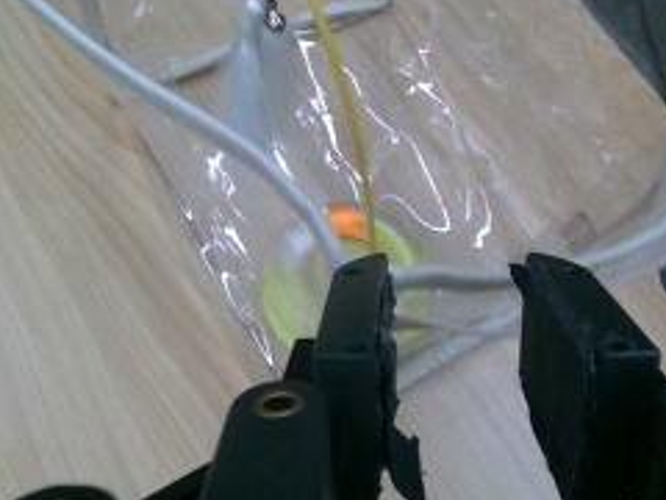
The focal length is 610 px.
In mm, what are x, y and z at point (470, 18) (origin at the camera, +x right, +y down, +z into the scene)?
(103, -173, 444)

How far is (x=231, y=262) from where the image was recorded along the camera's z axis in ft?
1.183

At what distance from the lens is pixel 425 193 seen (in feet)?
1.273

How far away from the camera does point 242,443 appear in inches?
2.54

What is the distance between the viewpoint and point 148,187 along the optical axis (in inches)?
14.69

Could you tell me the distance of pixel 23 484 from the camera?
310 mm

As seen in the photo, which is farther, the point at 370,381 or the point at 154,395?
the point at 154,395

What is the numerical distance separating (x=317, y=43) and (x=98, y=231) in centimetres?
19.0

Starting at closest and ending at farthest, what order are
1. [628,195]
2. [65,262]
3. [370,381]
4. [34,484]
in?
[370,381]
[34,484]
[65,262]
[628,195]

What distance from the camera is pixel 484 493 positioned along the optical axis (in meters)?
0.324

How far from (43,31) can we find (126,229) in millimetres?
151

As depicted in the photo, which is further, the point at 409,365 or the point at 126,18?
the point at 126,18

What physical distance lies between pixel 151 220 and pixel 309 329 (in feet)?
0.366

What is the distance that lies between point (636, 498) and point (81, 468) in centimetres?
30.2

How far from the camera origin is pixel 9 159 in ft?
1.228

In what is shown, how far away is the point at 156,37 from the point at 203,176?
109 millimetres

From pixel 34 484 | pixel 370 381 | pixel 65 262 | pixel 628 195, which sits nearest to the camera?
pixel 370 381

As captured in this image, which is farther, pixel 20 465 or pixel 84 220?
pixel 84 220

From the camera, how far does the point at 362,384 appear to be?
7.5cm

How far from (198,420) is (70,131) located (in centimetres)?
19.0

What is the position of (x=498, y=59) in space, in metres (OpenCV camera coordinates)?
(0.121, -0.139, 0.432)

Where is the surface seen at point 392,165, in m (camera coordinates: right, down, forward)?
(0.040, -0.055, 0.393)

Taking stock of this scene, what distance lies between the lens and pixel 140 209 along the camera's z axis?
1.206ft
